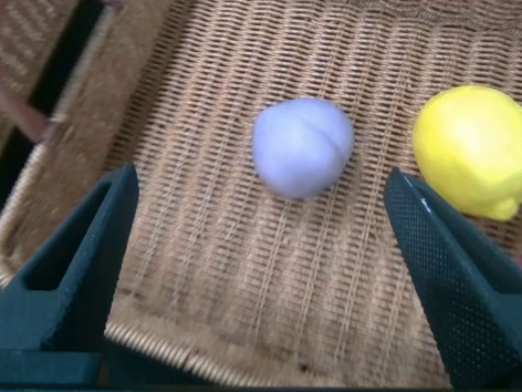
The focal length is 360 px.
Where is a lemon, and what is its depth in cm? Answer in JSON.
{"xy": [480, 148], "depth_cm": 19.5}
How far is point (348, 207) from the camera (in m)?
0.255
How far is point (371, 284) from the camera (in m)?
0.240
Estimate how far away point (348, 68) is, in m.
0.282
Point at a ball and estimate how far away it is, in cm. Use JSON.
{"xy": [303, 146], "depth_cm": 22.0}
